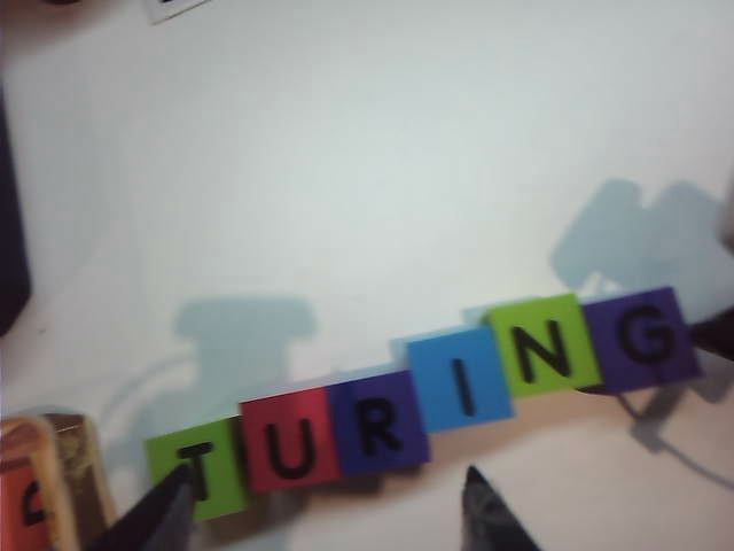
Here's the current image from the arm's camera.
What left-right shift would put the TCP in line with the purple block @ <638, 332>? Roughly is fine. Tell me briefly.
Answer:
My estimate is 6 inches right.
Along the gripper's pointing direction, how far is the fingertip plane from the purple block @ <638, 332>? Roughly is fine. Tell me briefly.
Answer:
Approximately 7 inches.
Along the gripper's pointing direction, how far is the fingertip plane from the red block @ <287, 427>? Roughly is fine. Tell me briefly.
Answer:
About 6 inches, forward only.
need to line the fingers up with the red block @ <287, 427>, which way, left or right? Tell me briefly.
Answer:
It's left for the red block @ <287, 427>.
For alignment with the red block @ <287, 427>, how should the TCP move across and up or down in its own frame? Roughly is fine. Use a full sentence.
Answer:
It's 2 inches left and 5 inches down in the gripper's frame.
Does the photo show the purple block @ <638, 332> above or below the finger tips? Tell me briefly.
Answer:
The purple block @ <638, 332> appears above the finger tips in the photo.
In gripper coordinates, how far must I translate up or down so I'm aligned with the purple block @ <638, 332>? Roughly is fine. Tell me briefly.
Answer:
You'd move 3 inches down.
